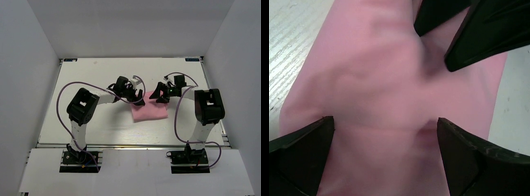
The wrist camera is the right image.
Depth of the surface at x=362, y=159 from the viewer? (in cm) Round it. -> It's about 14 centimetres away.
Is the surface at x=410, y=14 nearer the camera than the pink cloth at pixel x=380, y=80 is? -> nope
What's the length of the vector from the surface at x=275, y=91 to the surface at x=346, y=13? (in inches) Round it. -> Approximately 3 inches.
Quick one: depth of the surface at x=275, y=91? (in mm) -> Estimated at 134 millimetres.
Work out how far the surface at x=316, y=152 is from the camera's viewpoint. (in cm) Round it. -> It's about 12 centimetres away.
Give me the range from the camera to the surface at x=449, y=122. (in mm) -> Depth: 130 millimetres.
